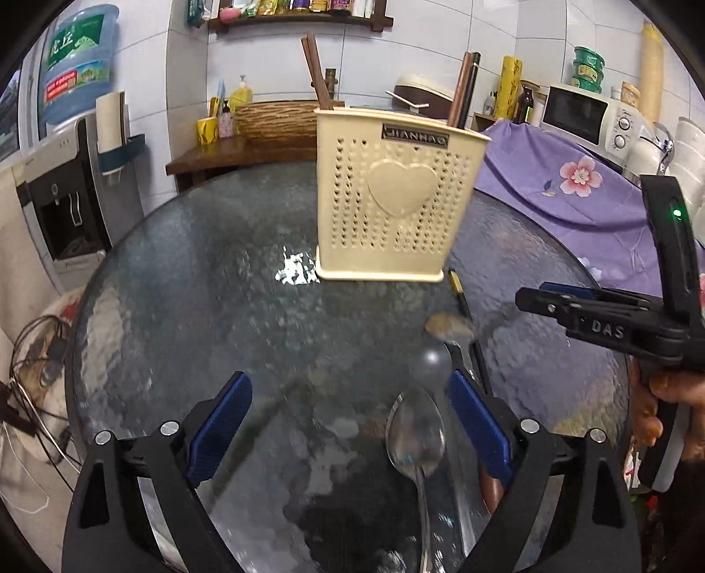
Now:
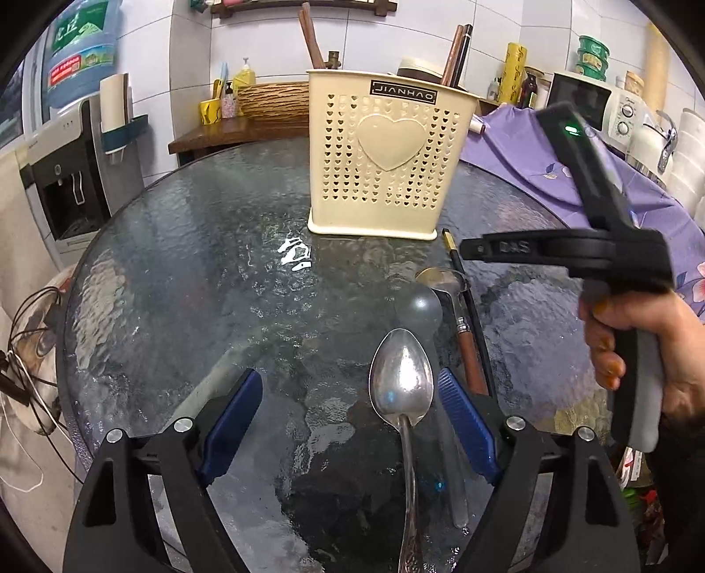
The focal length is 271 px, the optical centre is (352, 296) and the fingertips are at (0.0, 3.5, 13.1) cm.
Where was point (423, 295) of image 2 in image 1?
[433, 348]
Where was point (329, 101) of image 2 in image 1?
[338, 145]
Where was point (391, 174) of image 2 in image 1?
[401, 220]
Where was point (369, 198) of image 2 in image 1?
[377, 244]
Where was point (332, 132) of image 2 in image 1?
[341, 178]
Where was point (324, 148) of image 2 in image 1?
[332, 194]
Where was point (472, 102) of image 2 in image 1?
[482, 143]
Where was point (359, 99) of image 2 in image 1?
[370, 144]
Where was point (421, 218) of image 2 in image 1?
[429, 261]
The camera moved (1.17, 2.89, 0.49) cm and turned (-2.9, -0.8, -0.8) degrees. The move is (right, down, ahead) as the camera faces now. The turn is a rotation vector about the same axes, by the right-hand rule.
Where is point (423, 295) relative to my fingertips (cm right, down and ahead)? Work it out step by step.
Same point in image 1: (433, 348)
Lens distortion: small
Corrected for the turn = (433, 348) rotated by (2.9, 0.8, 0.8) degrees = (436, 335)
Shift in y = 335 - 295 = 40 px
Pixels from centre = 335 - 296 = 39 px
Depth = (focal length * move down - pixels from centre * move ahead) / shift = (271 * 2.89 - 39 * 0.49) / 40 = (783.19 - 19.11) / 40 = 764.08 / 40 = 19.1 cm
Right of the camera = (x - centre x) * depth / focal length = (423 - 352) * 19.1 / 271 = 5.0 cm
Down from the camera = (y - centre y) * depth / focal length = (295 - 296) * 19.1 / 271 = -0.1 cm
Offset = (right, down, depth) - fingertips = (5.0, -0.1, 19.1) - (0.0, 3.5, 13.1) = (5.0, -3.6, 6.0) cm
Between the fingers? no
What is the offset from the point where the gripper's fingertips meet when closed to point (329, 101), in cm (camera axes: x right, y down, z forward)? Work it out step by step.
Same point in image 1: (338, 145)
Lens distortion: too large to triangulate
Depth by eye: about 16.6 cm
Right of the camera: about -1.7 cm
Down from the camera: about -14.8 cm
Offset = (right, down, depth) - fingertips = (-1.7, -14.8, 16.6) - (0.0, 3.5, 13.1) = (-1.7, -18.3, 3.5) cm
Between the fingers? no
